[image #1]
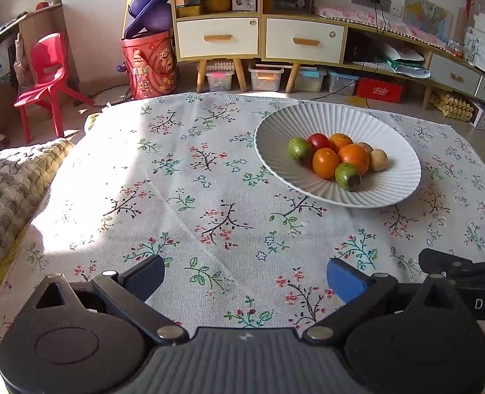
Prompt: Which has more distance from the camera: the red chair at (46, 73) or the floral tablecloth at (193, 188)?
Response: the red chair

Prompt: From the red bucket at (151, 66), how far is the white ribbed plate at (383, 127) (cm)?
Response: approx. 108.8 centimetres

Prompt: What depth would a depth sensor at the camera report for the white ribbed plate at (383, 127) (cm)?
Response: approx. 31.4 centimetres

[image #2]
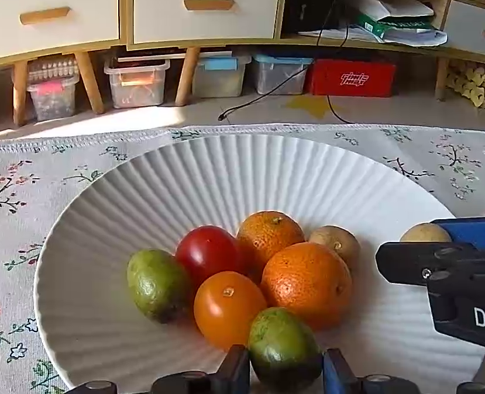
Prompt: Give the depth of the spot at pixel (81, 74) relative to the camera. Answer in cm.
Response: approx. 104.6 centimetres

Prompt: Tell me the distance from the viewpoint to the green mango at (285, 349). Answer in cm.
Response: approx. 13.9 centimetres

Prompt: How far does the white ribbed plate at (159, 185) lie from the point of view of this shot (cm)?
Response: approx. 24.4 centimetres

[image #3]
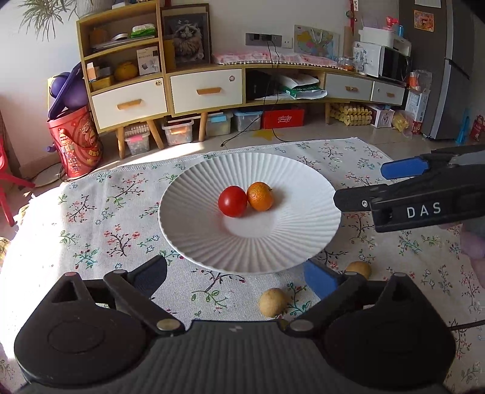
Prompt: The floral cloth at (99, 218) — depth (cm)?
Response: approx. 28.5 centimetres

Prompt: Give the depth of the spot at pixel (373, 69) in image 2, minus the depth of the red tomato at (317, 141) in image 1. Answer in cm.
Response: 97.4 centimetres

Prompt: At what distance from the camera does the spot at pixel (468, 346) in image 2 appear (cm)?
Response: approx. 14.9 centimetres

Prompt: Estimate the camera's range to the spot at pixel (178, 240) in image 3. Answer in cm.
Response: approx. 21.5 centimetres

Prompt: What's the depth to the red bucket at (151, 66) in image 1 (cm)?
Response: approx. 103.4 centimetres

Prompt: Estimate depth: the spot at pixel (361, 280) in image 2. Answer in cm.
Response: approx. 21.3 centimetres

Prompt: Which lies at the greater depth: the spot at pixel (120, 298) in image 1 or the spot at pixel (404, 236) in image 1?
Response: the spot at pixel (404, 236) in image 1

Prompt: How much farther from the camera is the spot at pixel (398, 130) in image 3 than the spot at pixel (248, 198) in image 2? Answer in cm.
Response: 120.0 centimetres

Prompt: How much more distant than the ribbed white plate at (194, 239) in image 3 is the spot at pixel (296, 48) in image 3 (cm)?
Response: approx. 97.3 centimetres

